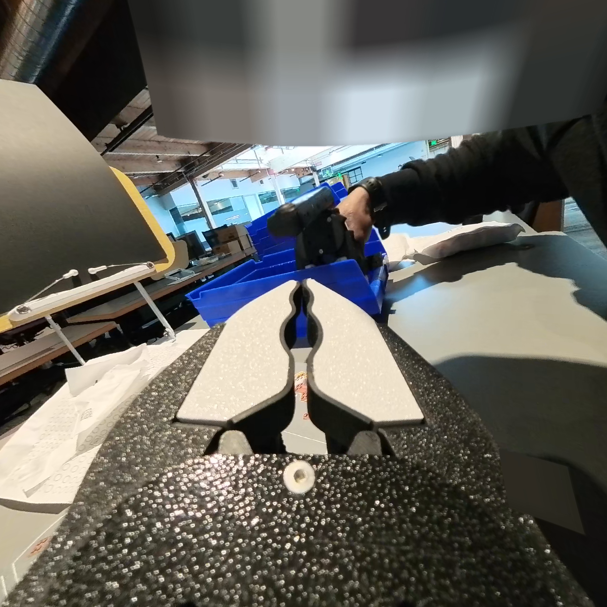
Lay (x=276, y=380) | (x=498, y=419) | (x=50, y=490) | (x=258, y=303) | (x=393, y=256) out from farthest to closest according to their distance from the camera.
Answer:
(x=393, y=256) > (x=50, y=490) > (x=498, y=419) > (x=258, y=303) > (x=276, y=380)

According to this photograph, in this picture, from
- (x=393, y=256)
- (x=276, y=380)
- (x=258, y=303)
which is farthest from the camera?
(x=393, y=256)

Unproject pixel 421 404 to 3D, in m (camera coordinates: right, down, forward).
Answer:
(0.031, 0.027, 0.067)

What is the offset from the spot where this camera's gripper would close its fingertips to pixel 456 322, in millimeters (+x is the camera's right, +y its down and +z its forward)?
(179, 33, 154)

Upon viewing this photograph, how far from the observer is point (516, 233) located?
1.540ft

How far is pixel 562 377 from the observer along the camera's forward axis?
0.191 metres

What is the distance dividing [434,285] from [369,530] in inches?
16.66

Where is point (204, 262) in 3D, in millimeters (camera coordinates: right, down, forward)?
(-963, -402, 2481)

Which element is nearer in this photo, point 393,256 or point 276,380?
point 276,380

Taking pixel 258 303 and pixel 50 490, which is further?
pixel 50 490

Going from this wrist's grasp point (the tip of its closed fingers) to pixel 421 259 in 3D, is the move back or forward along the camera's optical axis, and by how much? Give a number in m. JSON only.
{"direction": "forward", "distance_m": 0.396}

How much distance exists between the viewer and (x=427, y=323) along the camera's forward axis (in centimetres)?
31.3

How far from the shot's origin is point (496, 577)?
3.8 cm

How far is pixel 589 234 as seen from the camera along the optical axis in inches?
89.45

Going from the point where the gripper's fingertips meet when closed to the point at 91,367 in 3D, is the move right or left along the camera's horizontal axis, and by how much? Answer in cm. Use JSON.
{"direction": "left", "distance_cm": 26.1}

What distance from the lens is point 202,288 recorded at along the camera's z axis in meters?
0.435

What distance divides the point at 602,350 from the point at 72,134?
2.761 feet

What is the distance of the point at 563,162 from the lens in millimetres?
273

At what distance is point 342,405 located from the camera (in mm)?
66

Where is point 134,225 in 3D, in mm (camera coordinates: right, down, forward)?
(-343, -159, 517)

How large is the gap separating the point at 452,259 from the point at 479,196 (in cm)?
13.3

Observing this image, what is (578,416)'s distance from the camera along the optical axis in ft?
0.536

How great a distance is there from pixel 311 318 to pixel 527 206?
934 mm

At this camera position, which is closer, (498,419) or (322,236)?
(498,419)

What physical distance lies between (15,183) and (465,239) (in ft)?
2.552

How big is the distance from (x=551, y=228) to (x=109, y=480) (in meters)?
1.880

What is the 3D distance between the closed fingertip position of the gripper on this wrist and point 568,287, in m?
0.343
